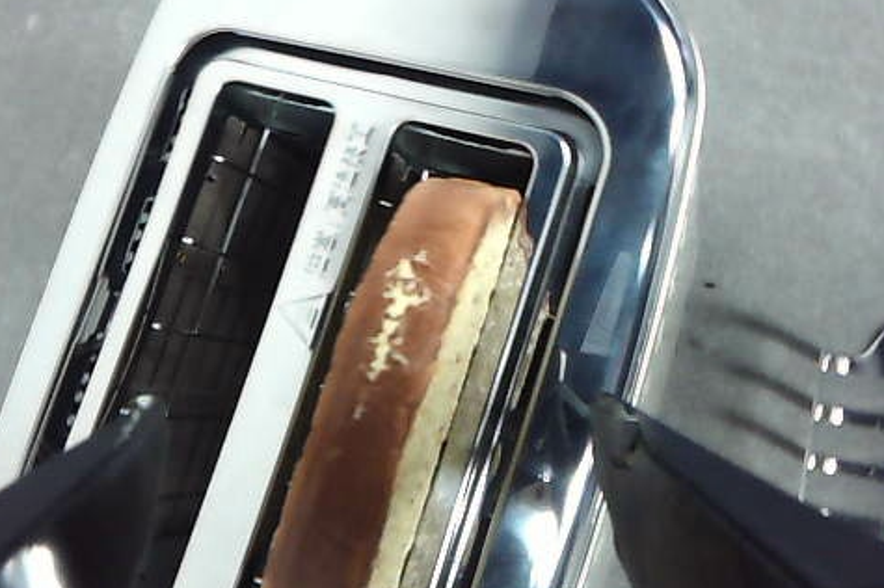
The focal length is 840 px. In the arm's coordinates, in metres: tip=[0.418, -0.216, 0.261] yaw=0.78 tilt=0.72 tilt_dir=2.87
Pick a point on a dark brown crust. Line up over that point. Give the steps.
Dark brown crust: at (395, 430)
Where the gripper would land: (411, 428)
Offset right in the picture ≈ -0.002 m
Offset up in the picture ≈ -0.001 m
Picture right, in the arm's axes = (cos(yaw), sin(yaw)) = (cos(0.78), sin(0.78)) = (0.711, 0.703)
Picture up, in the arm's axes = (-sin(yaw), cos(yaw)) = (-0.703, 0.711)
Move = offset right × picture right + offset up × picture up = -0.002 × (0.711, 0.703) + (-0.001) × (-0.703, 0.711) = (-0.001, -0.002) m
Target = tip + move = (0.418, -0.216) + (-0.001, -0.002) = (0.417, -0.218) m
Length of the move = √((-0.001)² + (-0.002)²) = 0.002 m
Lined up already (within 0.02 m)? 0.002 < 0.02, so yes
